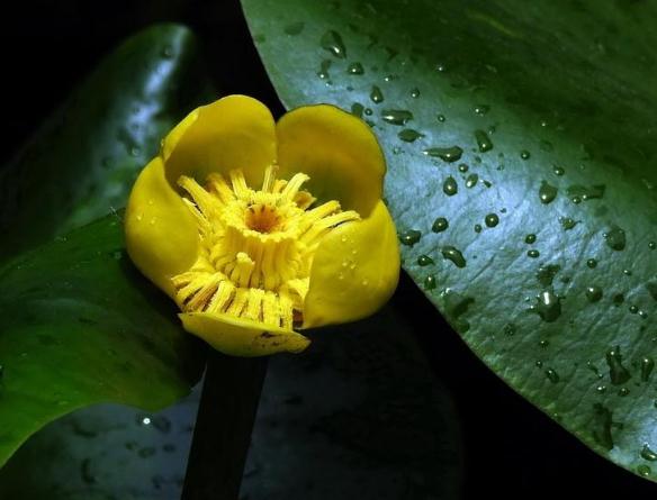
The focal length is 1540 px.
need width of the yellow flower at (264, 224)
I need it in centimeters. 5
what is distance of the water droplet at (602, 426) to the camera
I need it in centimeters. 28
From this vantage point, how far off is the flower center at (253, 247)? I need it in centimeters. 27
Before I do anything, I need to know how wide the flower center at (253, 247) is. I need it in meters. 0.03
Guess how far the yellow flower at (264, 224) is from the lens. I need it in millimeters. 273
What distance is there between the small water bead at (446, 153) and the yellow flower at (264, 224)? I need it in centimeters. 5
